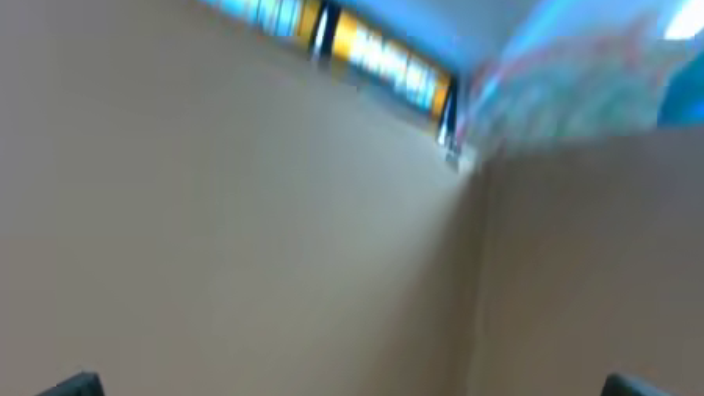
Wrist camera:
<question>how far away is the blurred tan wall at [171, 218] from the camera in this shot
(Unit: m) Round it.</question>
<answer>The depth is 0.67 m.</answer>
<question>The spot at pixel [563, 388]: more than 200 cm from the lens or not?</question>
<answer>No.</answer>
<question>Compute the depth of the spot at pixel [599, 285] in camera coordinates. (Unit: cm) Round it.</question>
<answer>Maybe 88 cm.</answer>
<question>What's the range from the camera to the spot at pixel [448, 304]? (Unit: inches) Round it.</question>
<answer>40 in from the camera.</answer>
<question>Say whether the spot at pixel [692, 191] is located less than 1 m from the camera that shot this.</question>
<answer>Yes.</answer>
